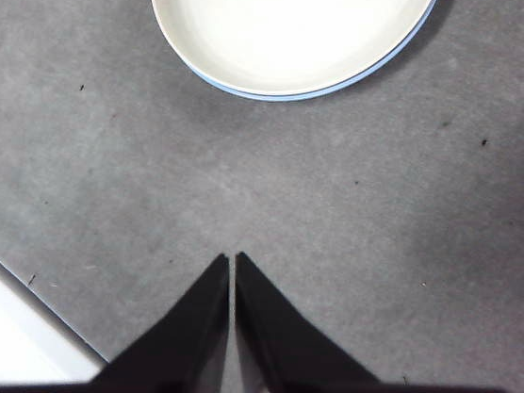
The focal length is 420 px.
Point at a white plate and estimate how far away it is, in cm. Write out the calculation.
Position in the image: (273, 20)
Edge pixels: (157, 20), (423, 20)
Size in pixels = 423 - 157 = 266 px
Real size: about 17.9 cm
Depth = focal length * real size / size in pixels = 420 * 17.9 / 266 = 28.3 cm
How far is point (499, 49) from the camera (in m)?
0.269
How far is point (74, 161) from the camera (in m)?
0.342
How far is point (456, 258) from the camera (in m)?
0.249
